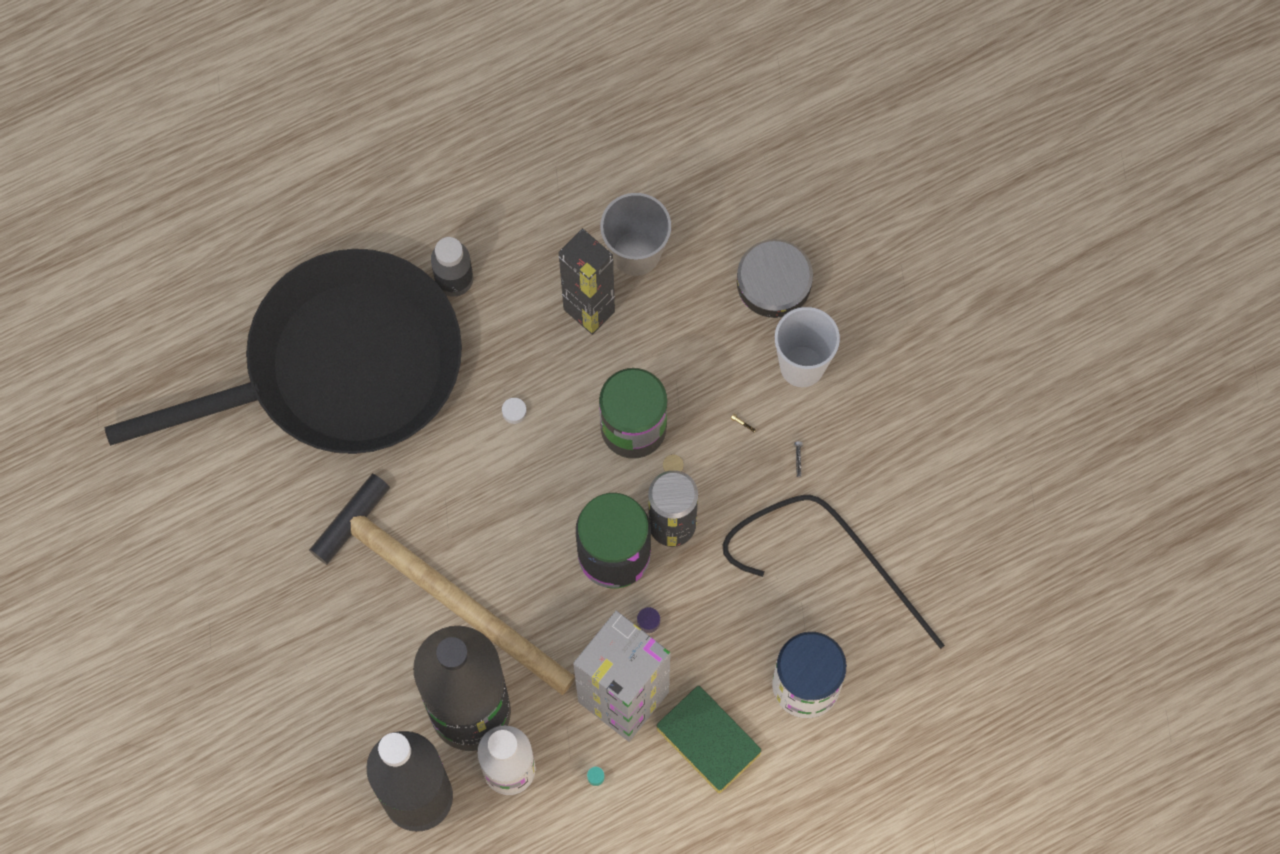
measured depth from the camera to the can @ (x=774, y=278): 10 ft
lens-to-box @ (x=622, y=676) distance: 9 ft
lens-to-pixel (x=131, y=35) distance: 11 ft
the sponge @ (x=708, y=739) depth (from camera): 10 ft
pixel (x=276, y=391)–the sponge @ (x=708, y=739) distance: 2 ft
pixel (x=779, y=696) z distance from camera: 10 ft
